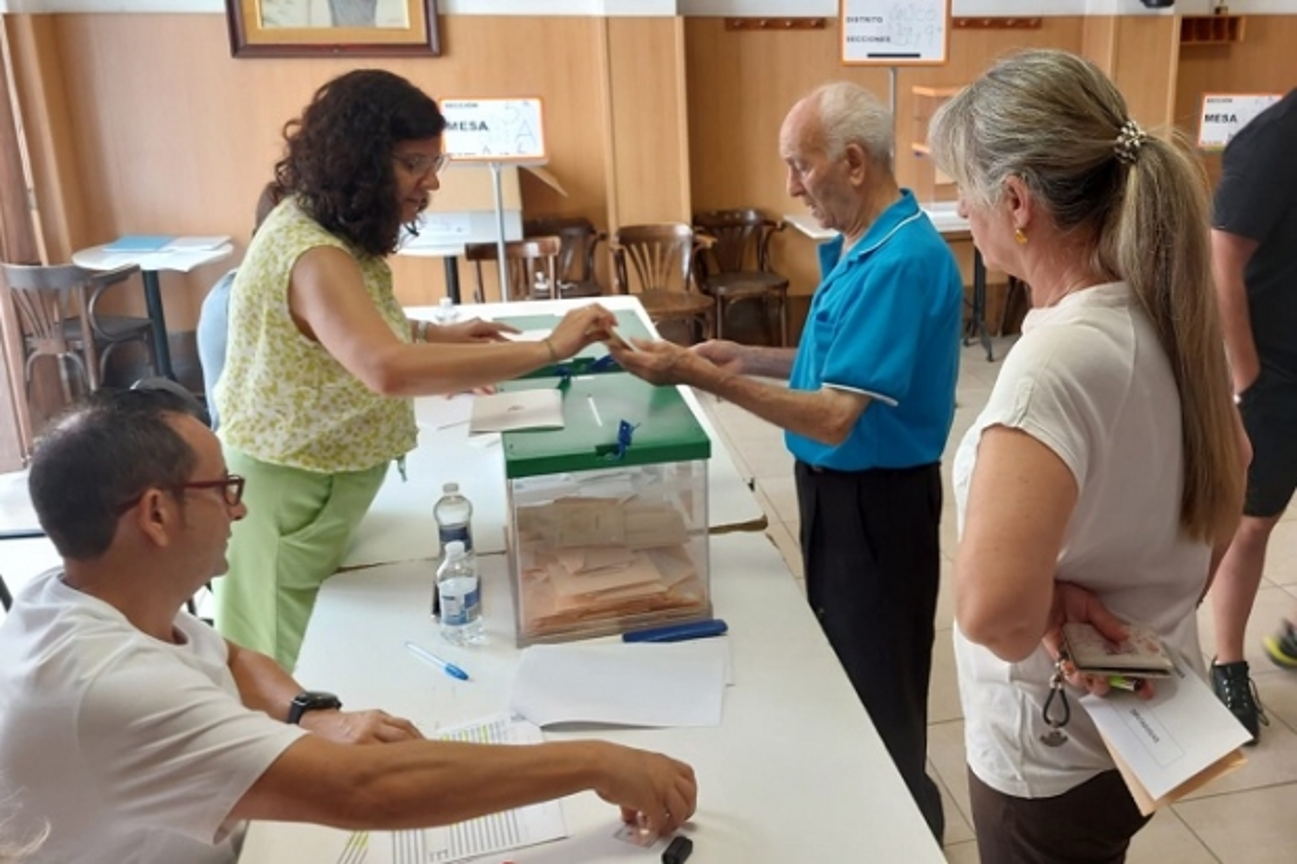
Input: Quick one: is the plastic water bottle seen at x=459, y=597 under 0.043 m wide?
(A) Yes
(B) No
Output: B
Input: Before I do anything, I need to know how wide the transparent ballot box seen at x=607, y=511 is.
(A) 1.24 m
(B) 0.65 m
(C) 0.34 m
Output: C
